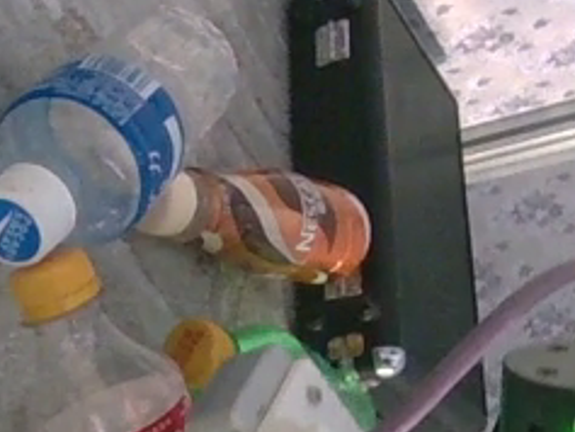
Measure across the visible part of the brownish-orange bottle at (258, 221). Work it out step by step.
True size ≈ 5.1 cm
Endpoints: (245, 264), (275, 169)
Size in the image = sqrt((275 - 245)^2 + (264 - 169)^2) = 100 px
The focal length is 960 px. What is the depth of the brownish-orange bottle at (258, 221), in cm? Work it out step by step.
Distance from the camera = focal length * true size / size in the image = 960 * 5.1 / 100 = 49.0 cm
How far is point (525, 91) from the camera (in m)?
0.87
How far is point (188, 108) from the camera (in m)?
0.39
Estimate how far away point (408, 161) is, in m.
0.65
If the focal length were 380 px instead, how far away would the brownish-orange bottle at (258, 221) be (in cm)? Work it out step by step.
Distance from the camera = focal length * true size / size in the image = 380 * 5.1 / 100 = 19.4 cm
